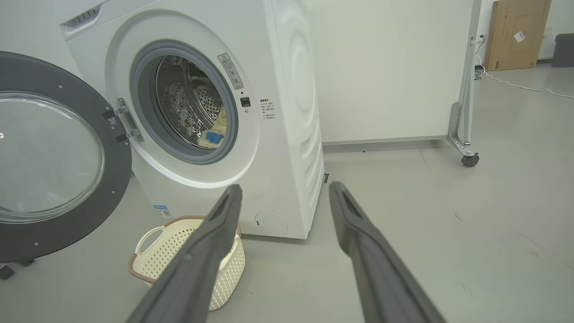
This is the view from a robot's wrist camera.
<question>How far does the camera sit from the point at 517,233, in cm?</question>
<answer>Maybe 57.9 cm.</answer>
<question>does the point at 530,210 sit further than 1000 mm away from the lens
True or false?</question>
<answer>False.</answer>
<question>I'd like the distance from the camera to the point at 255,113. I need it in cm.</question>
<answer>Around 51.8 cm.</answer>
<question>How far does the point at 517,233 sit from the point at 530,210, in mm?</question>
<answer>Just about 127 mm.</answer>
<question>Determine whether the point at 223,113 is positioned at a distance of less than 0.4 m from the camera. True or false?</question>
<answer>False.</answer>
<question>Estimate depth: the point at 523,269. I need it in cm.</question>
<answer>About 49.1 cm.</answer>
